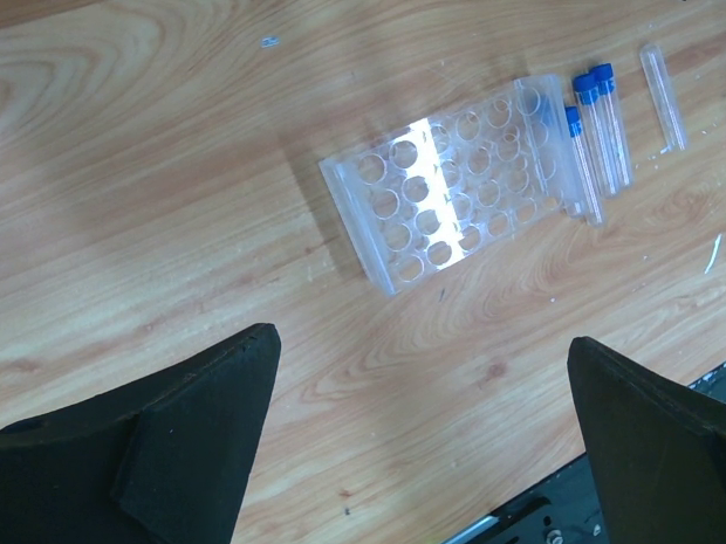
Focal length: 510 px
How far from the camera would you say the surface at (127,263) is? ~26.6 cm
